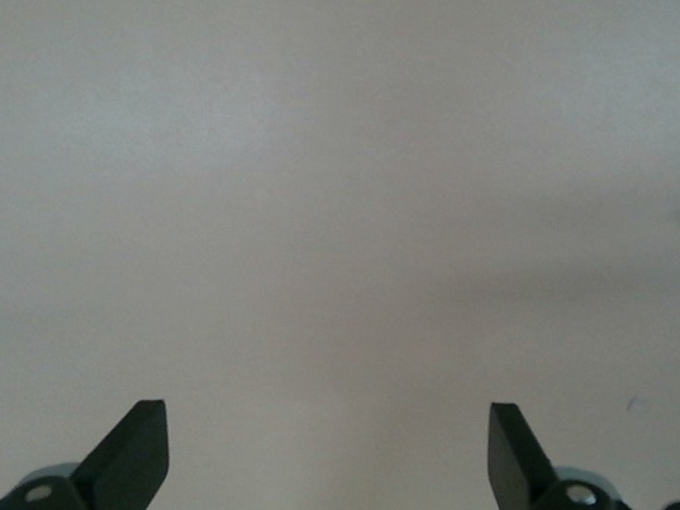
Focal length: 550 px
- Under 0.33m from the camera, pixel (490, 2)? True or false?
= False.
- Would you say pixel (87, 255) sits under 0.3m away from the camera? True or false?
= False.
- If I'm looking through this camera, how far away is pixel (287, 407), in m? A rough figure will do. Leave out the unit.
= 0.65
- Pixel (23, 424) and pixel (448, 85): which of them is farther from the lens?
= pixel (23, 424)
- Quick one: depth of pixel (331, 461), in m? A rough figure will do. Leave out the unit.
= 0.66
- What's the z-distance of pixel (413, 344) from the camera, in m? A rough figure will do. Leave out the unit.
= 0.63
